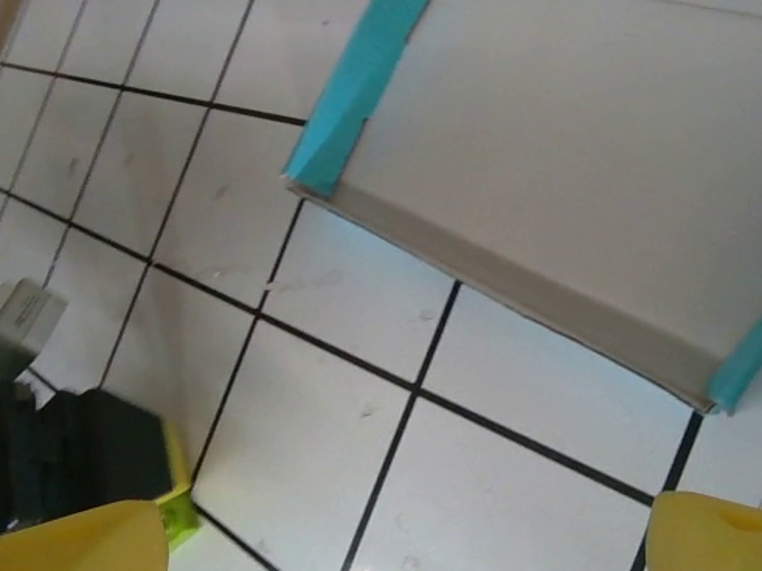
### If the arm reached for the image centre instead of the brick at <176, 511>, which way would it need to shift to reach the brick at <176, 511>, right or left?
left

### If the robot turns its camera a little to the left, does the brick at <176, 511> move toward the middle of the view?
yes

